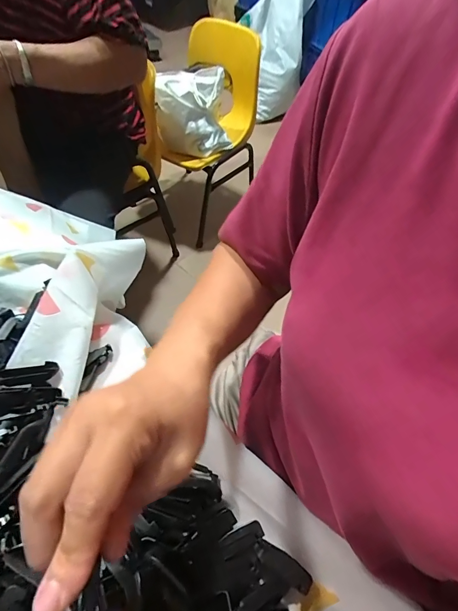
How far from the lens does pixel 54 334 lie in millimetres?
360

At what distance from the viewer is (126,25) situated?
2.004 ft

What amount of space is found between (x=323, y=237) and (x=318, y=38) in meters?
1.911

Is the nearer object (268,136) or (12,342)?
(12,342)

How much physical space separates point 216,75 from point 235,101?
0.653ft

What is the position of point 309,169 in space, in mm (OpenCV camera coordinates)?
(55, -92, 240)

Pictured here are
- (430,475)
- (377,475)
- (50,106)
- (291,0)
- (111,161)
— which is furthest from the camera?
(291,0)

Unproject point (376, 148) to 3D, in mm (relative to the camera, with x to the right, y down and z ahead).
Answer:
(82, -87, 198)

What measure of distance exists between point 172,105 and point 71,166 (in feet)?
1.138

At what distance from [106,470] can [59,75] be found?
67.6 centimetres

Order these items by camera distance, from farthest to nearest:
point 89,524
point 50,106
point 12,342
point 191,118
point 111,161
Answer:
point 191,118, point 111,161, point 50,106, point 12,342, point 89,524

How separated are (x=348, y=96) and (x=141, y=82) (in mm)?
718

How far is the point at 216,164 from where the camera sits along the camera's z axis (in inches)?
44.64

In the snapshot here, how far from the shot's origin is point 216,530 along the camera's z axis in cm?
29.1

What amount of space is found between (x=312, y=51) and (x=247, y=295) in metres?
1.867

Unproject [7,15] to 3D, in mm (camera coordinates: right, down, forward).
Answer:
(-433, -566, 694)

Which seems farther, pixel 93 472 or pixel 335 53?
pixel 335 53

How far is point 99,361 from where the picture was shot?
0.388 meters

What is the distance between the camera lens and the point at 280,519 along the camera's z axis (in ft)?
1.019

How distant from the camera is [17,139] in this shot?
2.412 feet

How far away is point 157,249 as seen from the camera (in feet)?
4.083

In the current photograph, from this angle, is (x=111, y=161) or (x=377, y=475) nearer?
(x=377, y=475)

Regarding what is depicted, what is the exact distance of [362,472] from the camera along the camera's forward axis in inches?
8.76
